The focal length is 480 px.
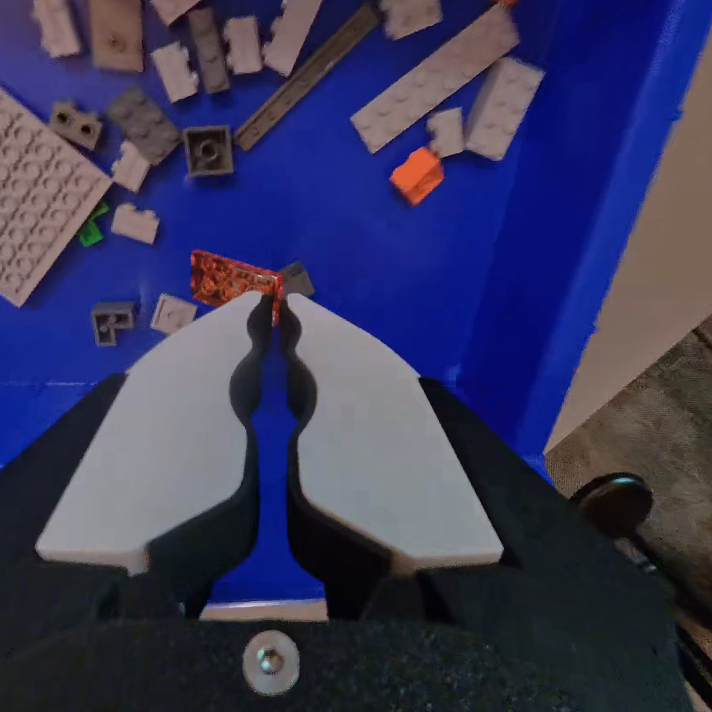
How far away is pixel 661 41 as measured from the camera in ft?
0.50

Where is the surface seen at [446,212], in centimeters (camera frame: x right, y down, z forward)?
(3.5, -6.2, 20.8)

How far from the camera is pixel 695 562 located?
1.73 metres

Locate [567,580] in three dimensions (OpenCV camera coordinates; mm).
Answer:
(25, 28, 68)

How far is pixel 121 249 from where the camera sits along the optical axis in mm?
176

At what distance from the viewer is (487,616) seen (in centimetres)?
6.2

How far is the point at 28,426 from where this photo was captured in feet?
0.57

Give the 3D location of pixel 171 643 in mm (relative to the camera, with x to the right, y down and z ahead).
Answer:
(-20, 30, 49)

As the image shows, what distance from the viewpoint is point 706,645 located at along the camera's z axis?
187.1cm

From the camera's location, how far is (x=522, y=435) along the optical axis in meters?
0.22

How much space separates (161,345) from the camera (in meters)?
0.10

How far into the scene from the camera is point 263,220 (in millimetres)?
188
